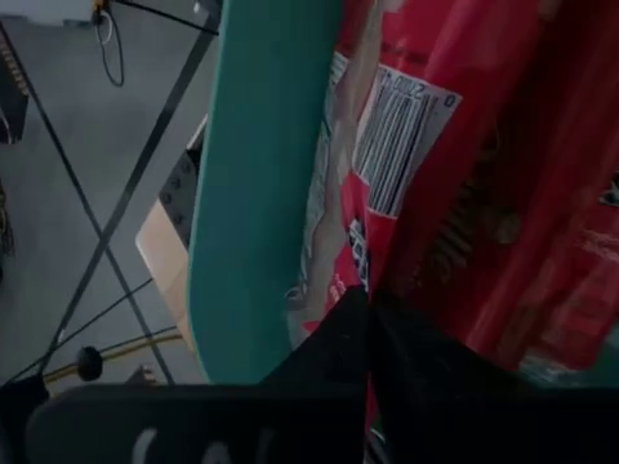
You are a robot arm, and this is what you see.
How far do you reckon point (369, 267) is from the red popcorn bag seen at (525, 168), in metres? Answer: 0.065 m
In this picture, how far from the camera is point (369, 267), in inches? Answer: 3.9 in
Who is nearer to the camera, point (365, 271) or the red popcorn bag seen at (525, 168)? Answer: Point (365, 271)
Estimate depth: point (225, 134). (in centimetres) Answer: 17.4 cm
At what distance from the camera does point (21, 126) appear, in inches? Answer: 109.4 in
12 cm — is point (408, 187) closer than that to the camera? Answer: Yes
